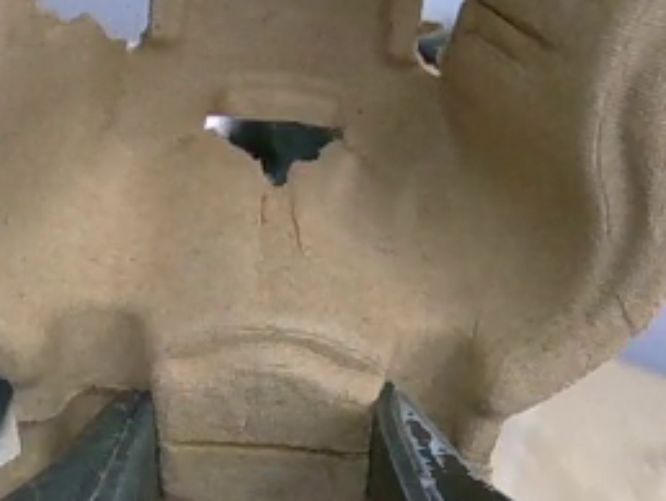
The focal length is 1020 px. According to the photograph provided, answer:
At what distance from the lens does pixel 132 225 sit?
0.146 meters

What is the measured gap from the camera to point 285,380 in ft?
0.441

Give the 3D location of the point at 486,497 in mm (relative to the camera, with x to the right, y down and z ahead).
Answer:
(15, 25, 101)

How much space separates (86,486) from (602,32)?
0.078 metres

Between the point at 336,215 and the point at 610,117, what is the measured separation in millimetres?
44

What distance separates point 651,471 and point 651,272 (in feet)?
2.426

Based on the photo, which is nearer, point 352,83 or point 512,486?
point 352,83

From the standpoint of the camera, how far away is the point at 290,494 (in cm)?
14.2

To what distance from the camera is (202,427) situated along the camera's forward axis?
0.448 ft

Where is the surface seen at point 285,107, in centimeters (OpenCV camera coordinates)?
(-0.8, -2.3, 16.2)

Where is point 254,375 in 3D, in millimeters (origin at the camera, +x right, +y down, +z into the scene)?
(-11, 17, 134)

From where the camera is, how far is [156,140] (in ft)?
0.512

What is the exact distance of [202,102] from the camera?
16.0cm

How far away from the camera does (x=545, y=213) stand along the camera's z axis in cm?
13.7

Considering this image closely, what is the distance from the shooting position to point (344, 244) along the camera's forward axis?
14.9 centimetres

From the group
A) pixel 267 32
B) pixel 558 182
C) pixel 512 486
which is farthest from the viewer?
pixel 512 486

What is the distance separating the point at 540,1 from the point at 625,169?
2.4cm

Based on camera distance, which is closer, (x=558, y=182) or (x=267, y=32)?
(x=558, y=182)

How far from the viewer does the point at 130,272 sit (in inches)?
5.55

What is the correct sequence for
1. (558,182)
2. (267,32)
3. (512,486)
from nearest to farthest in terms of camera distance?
(558,182)
(267,32)
(512,486)

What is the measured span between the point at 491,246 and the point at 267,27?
4.9cm

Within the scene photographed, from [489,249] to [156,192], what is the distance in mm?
49

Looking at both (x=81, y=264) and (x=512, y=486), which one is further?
(x=512, y=486)
